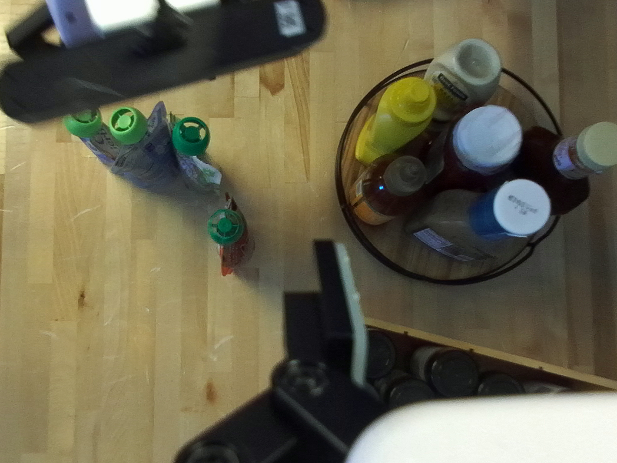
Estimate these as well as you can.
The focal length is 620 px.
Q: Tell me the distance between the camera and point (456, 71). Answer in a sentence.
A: It's 54.8 centimeters away.
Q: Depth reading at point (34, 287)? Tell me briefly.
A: About 65.6 centimeters from the camera.
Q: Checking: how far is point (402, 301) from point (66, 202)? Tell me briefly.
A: Estimated: 38.6 centimeters.
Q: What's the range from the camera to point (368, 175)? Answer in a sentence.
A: I'd estimate 57.1 centimeters.
